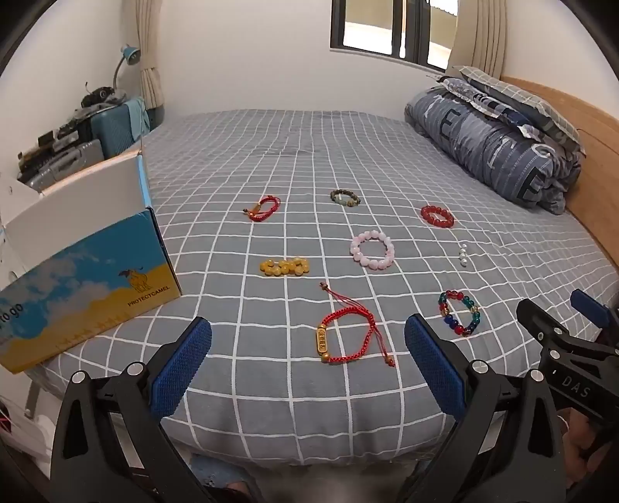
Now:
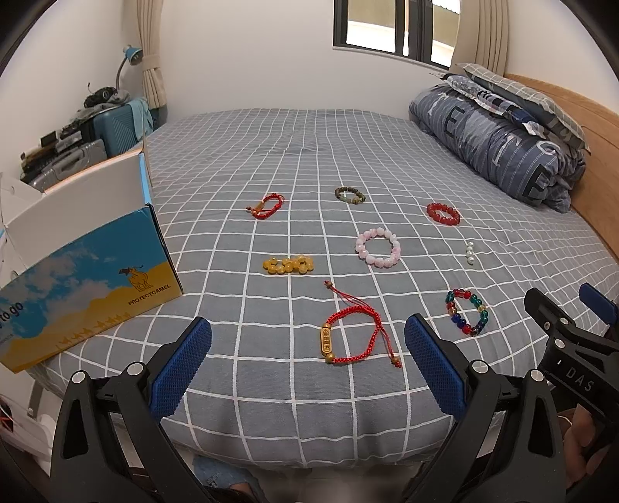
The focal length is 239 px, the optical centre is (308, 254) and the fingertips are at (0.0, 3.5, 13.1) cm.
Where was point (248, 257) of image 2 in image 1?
[245, 258]
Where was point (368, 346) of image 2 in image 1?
[362, 346]
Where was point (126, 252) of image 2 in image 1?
[126, 254]
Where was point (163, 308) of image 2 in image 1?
[162, 309]
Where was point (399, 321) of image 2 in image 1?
[393, 322]
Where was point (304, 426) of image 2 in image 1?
[301, 423]
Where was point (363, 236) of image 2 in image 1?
[358, 238]
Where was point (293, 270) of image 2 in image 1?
[290, 272]
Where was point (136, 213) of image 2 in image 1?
[137, 216]
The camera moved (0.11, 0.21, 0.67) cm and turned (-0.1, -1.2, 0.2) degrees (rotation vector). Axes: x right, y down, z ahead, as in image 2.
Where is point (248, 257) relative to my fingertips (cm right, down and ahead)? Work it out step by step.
Match in image 1: (245, 258)
Lens distortion: small
Corrected for the turn = (245, 258) rotated by (0.1, 1.2, -0.2) degrees = (250, 258)
Disparity in x = 250 − 248 = 2 px, too small to triangulate
Depth ≈ 29.3 cm
Right of the camera ≈ -7.5 cm
Down from the camera ≈ 0.3 cm
From the fingertips = (right, down, depth) − fingertips = (-7.5, 0.3, 29.3) − (0.0, 3.5, 13.1) = (-7.5, -3.2, 16.2) cm
Between the fingers? no
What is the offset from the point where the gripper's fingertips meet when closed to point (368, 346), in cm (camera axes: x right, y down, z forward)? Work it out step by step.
Match in image 1: (362, 346)
Lens distortion: small
Corrected for the turn = (362, 346) rotated by (0.1, 1.2, -0.2) degrees = (368, 346)
Disparity in x = 368 − 368 = 0 px, too small to triangulate
Depth ≈ 19.4 cm
Right of the camera ≈ 5.3 cm
Down from the camera ≈ 8.1 cm
From the fingertips = (right, down, depth) − fingertips = (5.3, 8.1, 19.4) − (0.0, 3.5, 13.1) = (5.3, 4.6, 6.3) cm
Between the fingers? no
